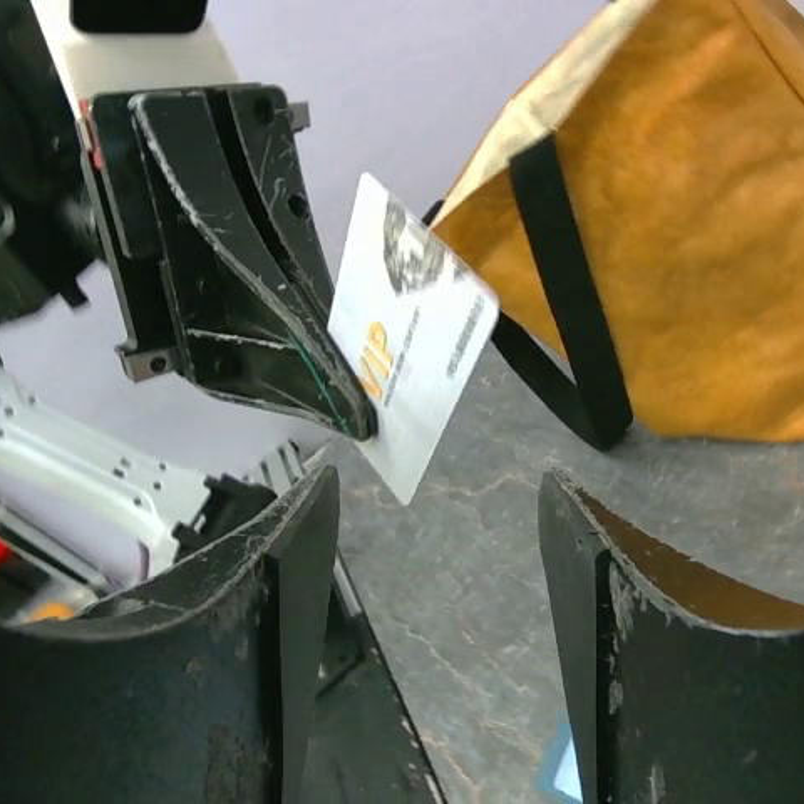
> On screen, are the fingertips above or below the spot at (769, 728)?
Above
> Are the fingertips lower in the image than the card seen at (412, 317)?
Yes
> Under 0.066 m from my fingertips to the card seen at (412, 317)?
Yes
